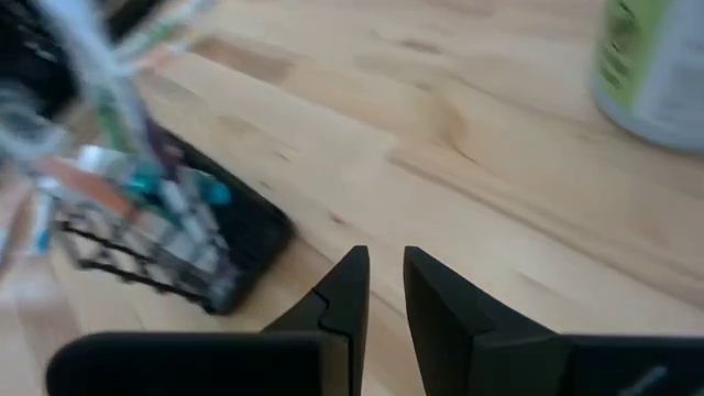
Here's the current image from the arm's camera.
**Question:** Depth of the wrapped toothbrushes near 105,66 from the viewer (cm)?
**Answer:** 16.2 cm.

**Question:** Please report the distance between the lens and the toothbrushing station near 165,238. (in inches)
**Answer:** 7.7 in.

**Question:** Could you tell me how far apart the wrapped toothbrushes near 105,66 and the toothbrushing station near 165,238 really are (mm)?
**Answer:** 89 mm.

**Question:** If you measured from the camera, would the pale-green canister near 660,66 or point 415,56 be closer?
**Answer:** The pale-green canister near 660,66.

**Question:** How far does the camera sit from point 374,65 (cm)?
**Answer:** 30.2 cm.

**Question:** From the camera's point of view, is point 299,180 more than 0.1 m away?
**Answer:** Yep.

